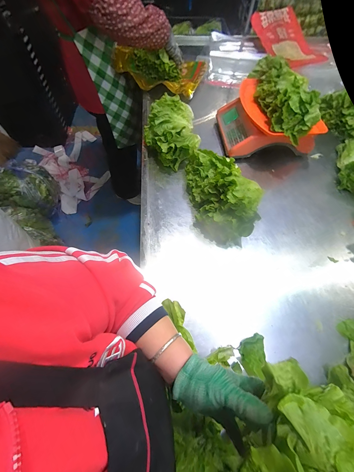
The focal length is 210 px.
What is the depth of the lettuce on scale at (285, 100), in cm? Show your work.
Edge pixels: (254, 66), (317, 123)
Real size: about 26.0 cm
Size in the image = sqrt((317 - 254)^2 + (123 - 66)^2) = 85 px
Distance from the camera = focal length * real size / size in the image = 210 * 26.0 / 85 = 64.2 cm
